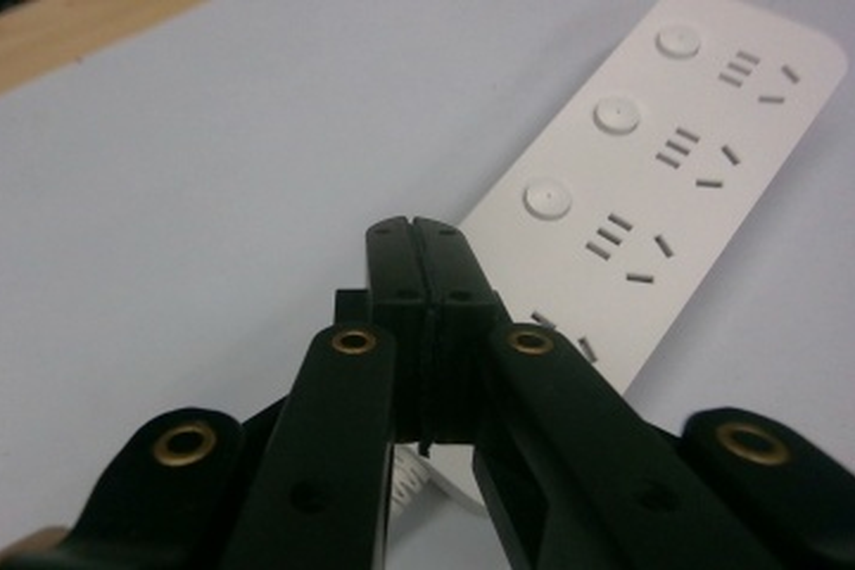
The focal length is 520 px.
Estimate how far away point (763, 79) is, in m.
0.181
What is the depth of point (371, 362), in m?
0.074
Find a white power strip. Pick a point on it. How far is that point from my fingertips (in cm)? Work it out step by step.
Where the fingertips would meet: at (419, 294), depth ≈ 11.2 cm
White power strip: at (602, 226), depth ≈ 16.6 cm
Forward = object depth - fingertip depth = 16.6 - 11.2 = 5.4 cm
Right of the fingertips ≈ 6.4 cm
Down from the fingertips ≈ -2.1 cm
Straight-line distance = √(forward² + right² + down²) = √(5.4² + 6.4² + (-2.1)²) = 8.6 cm
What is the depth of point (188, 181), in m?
0.231
